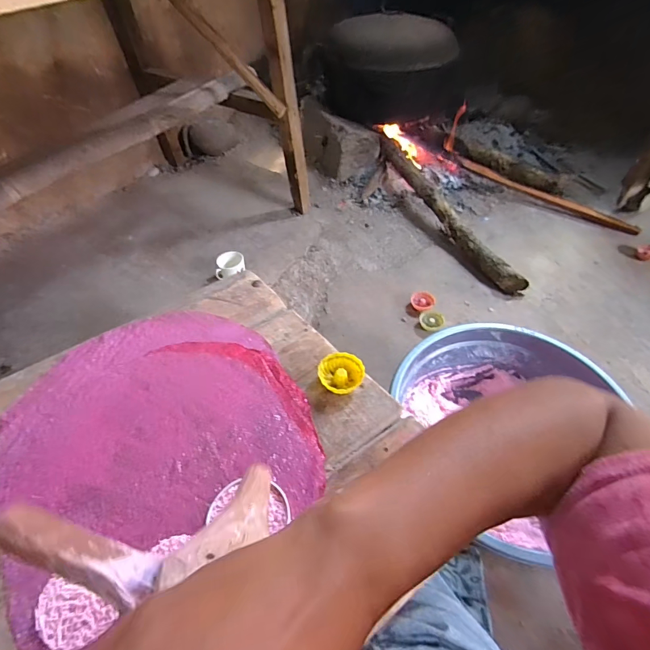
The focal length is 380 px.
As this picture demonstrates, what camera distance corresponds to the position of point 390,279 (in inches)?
44.96

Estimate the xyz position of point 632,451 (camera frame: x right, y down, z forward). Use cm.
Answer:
(18.1, 7.4, 22.6)

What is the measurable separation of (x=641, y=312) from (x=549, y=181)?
1.830 ft

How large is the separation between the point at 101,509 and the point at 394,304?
0.80 meters

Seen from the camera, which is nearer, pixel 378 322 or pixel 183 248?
pixel 378 322

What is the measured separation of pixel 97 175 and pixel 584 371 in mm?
1707

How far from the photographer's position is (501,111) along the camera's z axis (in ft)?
5.22

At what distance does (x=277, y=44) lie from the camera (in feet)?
3.23

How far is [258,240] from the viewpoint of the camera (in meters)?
1.28

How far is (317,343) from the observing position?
0.58 meters

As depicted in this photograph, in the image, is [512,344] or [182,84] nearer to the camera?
[512,344]

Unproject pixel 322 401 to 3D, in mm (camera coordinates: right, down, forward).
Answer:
(-3, 104, 524)

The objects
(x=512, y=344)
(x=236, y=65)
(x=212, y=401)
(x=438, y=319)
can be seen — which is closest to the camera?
(x=212, y=401)

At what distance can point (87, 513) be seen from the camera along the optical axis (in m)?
0.42

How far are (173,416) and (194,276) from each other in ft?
2.45

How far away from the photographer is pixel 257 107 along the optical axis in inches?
47.64

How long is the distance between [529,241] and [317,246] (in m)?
0.69

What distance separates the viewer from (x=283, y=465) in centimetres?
46.1

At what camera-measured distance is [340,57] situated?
149.7cm

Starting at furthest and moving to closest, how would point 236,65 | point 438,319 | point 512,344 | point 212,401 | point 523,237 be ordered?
point 523,237 > point 236,65 > point 438,319 > point 512,344 > point 212,401

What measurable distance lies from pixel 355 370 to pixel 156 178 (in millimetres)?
1413

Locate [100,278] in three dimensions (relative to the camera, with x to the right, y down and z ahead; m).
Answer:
(-0.676, -0.139, 1.156)

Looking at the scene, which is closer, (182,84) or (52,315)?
(52,315)
